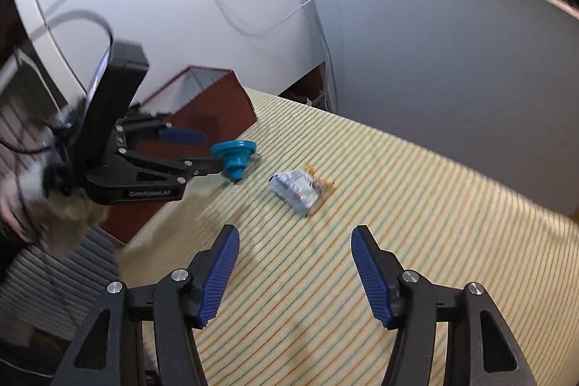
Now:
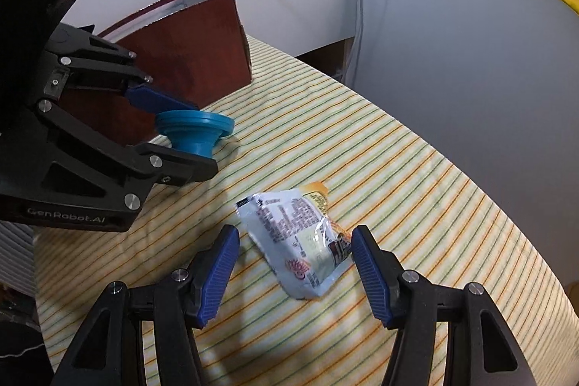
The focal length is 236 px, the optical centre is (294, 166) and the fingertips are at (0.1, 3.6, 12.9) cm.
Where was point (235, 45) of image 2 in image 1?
[241, 101]
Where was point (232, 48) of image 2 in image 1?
[240, 103]
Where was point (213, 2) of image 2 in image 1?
[221, 80]
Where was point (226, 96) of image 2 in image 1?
[243, 132]
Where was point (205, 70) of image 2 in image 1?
[228, 120]
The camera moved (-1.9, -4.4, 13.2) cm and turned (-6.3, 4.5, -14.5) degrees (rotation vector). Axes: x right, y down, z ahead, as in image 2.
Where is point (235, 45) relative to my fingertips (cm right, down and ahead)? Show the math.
Match in image 1: (241, 101)
Lens distortion: too large to triangulate
Estimated depth ≈ 18.9 cm
Right of the camera ≈ -5.3 cm
Down from the camera ≈ -10.9 cm
Offset = (right, down, depth) − fingertips = (-5.3, -10.9, 18.9) − (0.1, 3.6, 12.9) = (-5.4, -14.5, 6.0) cm
Between the fingers? no
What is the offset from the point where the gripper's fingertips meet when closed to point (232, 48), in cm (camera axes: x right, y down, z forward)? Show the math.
Match in image 1: (240, 103)
Lens distortion: too large to triangulate
Estimated depth ≈ 19.0 cm
Right of the camera ≈ -5.6 cm
Down from the camera ≈ -10.7 cm
Offset = (right, down, depth) − fingertips = (-5.6, -10.7, 19.0) − (0.1, 3.6, 12.9) = (-5.7, -14.3, 6.1) cm
Between the fingers? no
